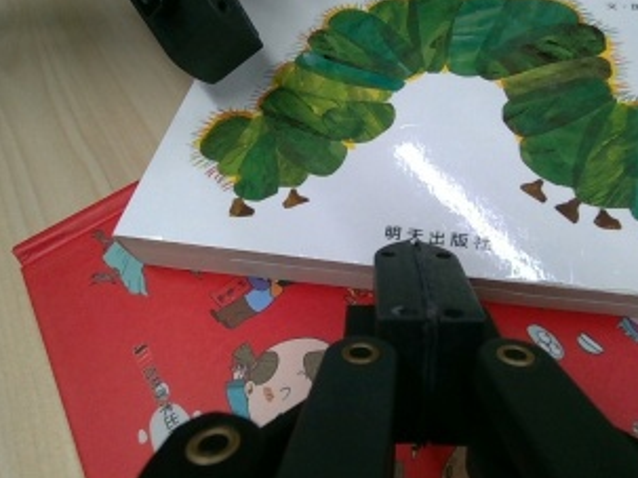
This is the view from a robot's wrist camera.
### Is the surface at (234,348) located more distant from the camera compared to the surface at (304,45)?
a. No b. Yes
a

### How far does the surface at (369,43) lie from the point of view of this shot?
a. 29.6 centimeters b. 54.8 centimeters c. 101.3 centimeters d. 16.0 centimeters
d

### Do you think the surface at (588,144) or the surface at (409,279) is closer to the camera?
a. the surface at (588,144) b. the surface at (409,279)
b

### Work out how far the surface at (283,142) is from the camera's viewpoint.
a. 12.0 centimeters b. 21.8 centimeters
a

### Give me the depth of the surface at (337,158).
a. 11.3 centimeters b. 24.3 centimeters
a

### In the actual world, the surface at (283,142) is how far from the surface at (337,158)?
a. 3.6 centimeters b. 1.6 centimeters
b

